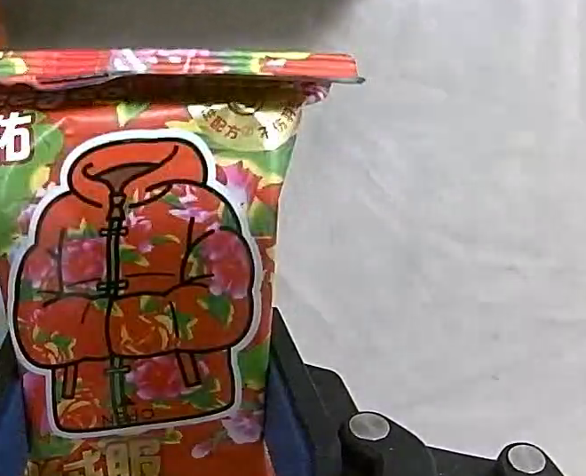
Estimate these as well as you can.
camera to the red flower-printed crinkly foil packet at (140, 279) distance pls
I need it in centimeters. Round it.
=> About 9 cm.
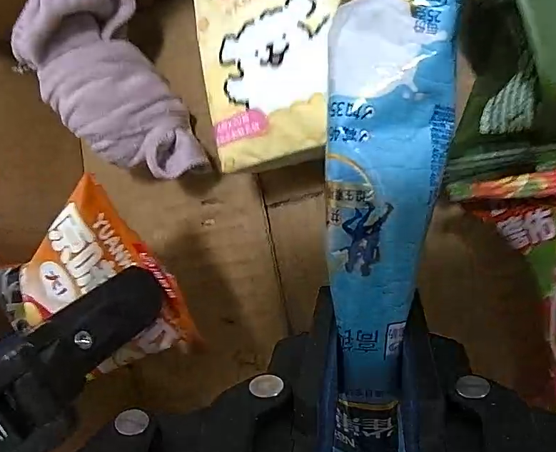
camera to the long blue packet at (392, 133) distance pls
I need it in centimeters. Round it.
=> About 7 cm.
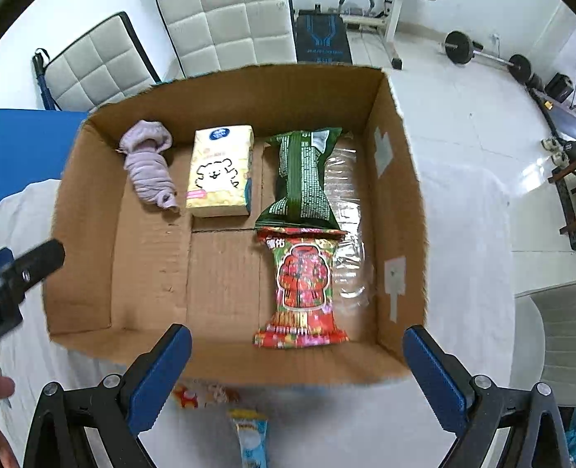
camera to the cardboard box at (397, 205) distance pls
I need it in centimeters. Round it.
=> About 19 cm.
